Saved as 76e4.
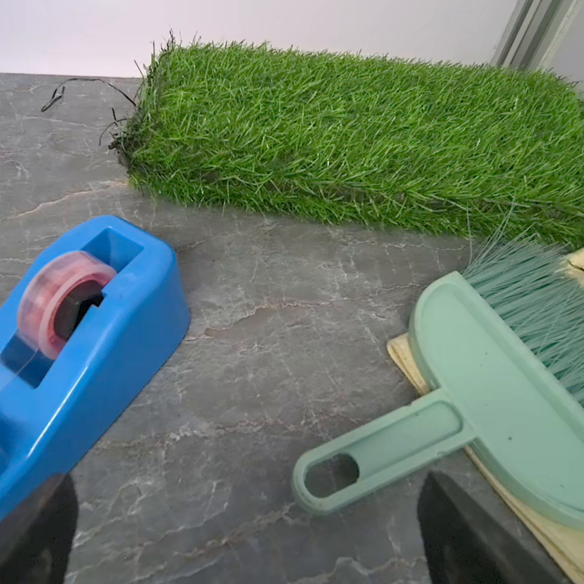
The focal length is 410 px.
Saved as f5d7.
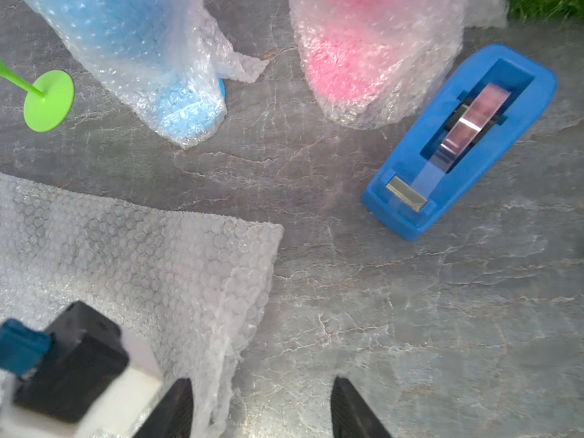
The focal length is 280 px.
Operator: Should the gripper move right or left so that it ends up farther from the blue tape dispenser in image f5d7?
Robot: left
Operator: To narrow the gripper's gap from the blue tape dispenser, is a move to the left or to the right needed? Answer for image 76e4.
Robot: left
